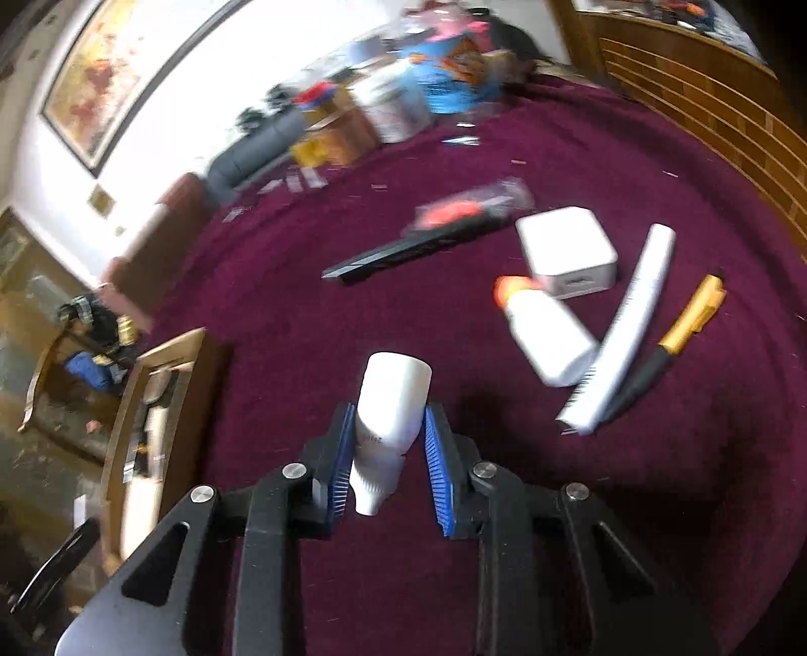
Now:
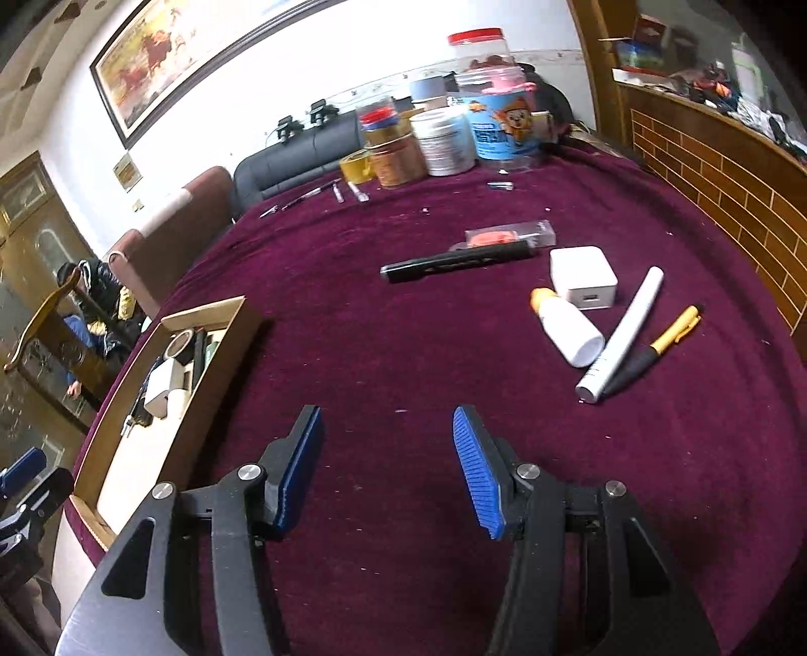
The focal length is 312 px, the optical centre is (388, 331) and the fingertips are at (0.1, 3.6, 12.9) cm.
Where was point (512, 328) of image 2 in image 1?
[480, 333]
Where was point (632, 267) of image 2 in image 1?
[629, 225]
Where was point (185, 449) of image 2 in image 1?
[172, 498]
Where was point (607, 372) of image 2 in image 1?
[604, 390]
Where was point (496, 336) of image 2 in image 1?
[460, 347]
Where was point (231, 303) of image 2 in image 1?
[194, 334]
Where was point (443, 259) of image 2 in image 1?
[392, 250]
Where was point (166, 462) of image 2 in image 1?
[161, 508]
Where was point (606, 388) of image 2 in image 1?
[605, 414]
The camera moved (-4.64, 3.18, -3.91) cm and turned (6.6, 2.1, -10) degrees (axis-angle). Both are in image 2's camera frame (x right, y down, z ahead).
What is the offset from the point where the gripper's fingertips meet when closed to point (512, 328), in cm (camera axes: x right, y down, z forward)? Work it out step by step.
Match in image 1: (480, 333)
Lens distortion: small
Without the rotation = (480, 333) rotated by (-6.6, -2.1, 10) degrees = (464, 384)
Disparity in y = 384 − 328 = 56 px
Pixels from centre = 384 − 331 = 53 px
Depth = (focal length × move down − pixels from centre × move ahead) / disparity = (312 × 3.18 − 53 × (-3.91)) / 56 = (992.16 − (-207.23)) / 56 = 1199.39 / 56 = 21.4 cm
Right of the camera ≈ 9.1 cm
Down from the camera ≈ -0.2 cm
Offset = (right, down, depth) − fingertips = (9.1, -0.2, 21.4) − (0.1, 3.6, 12.9) = (9.0, -3.8, 8.5) cm
Between the fingers? no
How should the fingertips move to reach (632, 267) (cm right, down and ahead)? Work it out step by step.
Match in image 1: (629, 225)
Lens distortion: too large to triangulate
Depth ≈ 20.6 cm
Right of the camera ≈ 21.4 cm
Down from the camera ≈ -5.6 cm
Offset = (right, down, depth) − fingertips = (21.4, -5.6, 20.6) − (0.1, 3.6, 12.9) = (21.3, -9.2, 7.7) cm
Between the fingers? no
